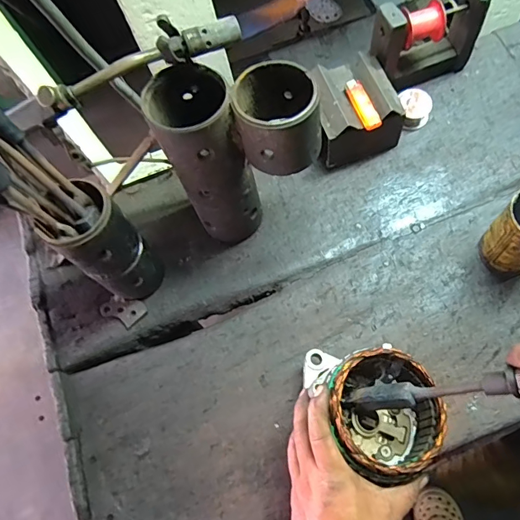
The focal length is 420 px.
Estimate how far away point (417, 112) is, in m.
0.656
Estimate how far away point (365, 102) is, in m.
0.593
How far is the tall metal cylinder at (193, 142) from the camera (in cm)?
53.0
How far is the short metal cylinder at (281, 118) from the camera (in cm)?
44.9
